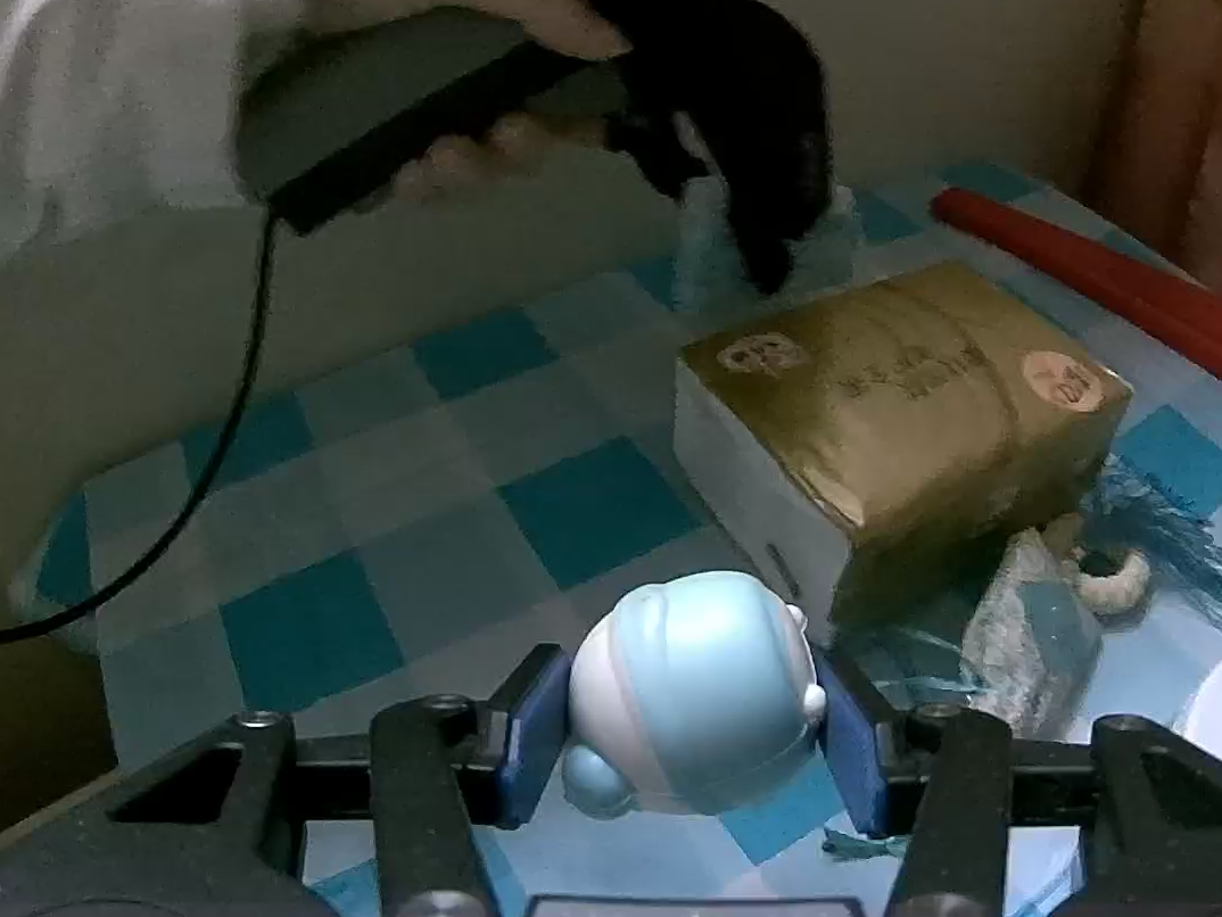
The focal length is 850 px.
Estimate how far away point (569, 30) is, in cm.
18.7
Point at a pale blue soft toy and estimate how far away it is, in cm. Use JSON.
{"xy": [695, 686], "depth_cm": 12.4}
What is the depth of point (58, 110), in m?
0.132
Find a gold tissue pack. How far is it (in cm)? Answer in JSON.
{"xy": [872, 429], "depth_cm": 24.4}
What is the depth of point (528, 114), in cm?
21.0
